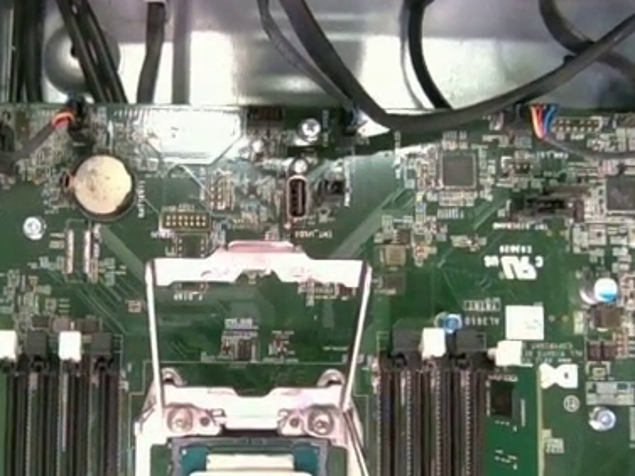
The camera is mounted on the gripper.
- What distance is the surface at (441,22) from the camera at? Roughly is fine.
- Around 27 cm.
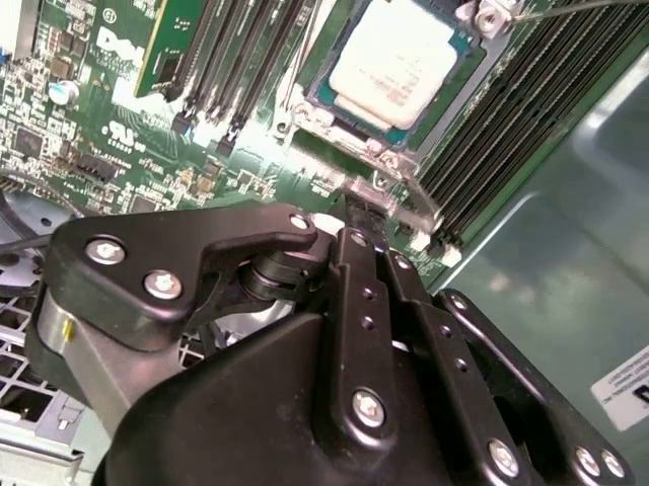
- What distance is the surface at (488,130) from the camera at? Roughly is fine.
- Around 19 cm.
